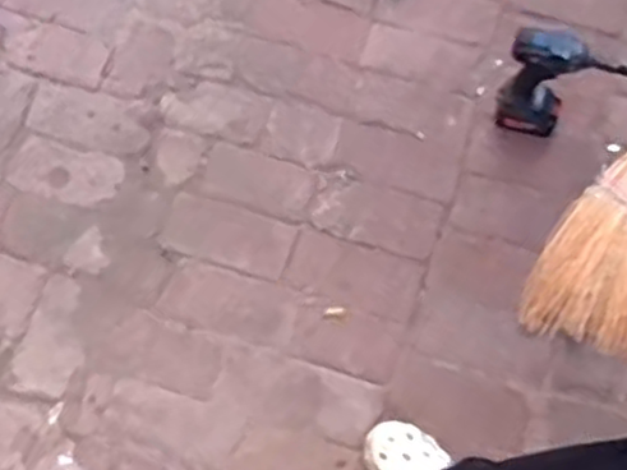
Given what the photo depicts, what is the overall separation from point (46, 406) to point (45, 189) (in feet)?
1.282

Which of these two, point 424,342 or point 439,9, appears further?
point 439,9

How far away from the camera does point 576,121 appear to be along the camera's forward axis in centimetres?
170.8

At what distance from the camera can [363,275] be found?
1.613m

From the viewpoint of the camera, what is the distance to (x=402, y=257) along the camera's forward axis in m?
1.630

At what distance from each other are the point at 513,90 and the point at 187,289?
684mm

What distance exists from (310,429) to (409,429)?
169 mm

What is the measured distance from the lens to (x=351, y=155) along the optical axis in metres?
1.691

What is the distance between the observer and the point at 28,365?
155.8 centimetres

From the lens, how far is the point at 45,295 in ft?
5.243

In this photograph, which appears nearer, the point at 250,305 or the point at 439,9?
the point at 250,305

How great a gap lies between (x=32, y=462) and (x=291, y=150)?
700mm

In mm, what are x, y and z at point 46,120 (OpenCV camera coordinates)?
(-495, -212, 1710)

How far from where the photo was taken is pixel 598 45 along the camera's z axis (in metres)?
1.777

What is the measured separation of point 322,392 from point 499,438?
30.6 cm

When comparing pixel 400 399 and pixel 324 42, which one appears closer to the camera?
pixel 400 399

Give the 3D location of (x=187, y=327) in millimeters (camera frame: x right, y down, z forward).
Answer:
(-218, 160, 1582)

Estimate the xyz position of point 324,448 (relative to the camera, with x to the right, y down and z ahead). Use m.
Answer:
(0.019, 0.354, 1.510)

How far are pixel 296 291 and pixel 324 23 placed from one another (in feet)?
1.785

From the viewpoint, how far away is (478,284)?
5.264 feet

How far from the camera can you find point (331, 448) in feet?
4.949
